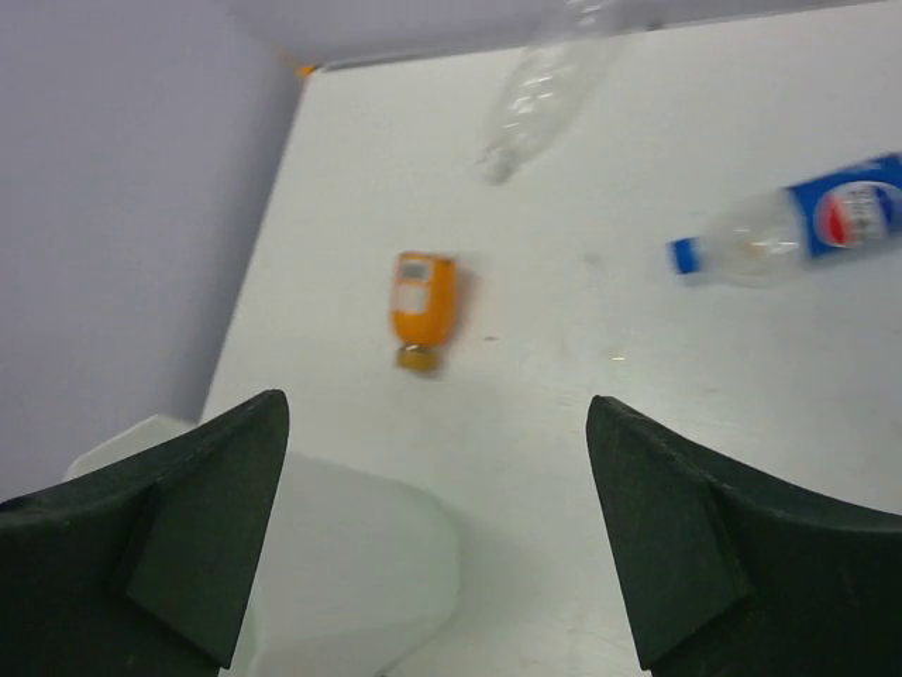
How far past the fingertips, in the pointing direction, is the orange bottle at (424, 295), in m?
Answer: 0.305 m.
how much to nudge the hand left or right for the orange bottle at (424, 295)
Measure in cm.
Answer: 2.0 cm left.
